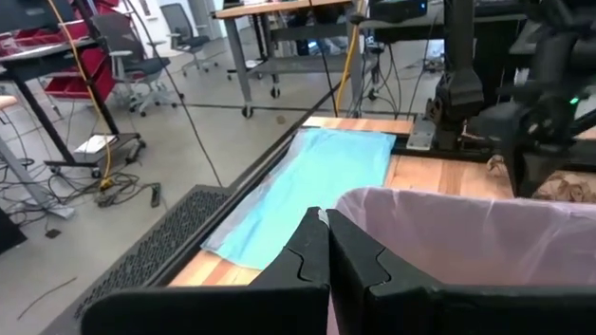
Query: What's the depth of the surface at (119, 57) in this frame?
Result: 3.44 m
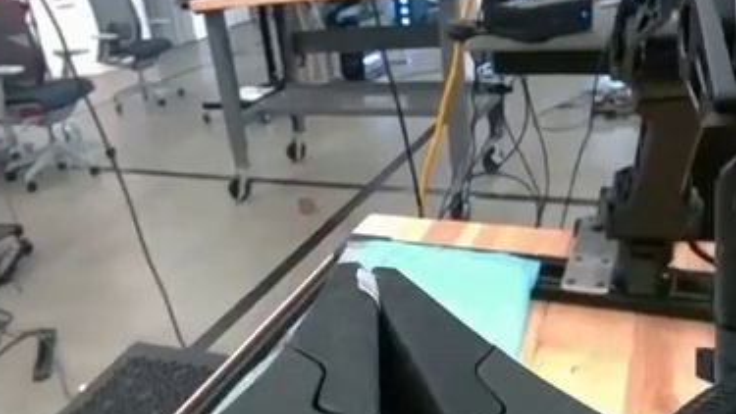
Query: What's the depth of the surface at (373, 369) in this frame?
Result: 0.07 m
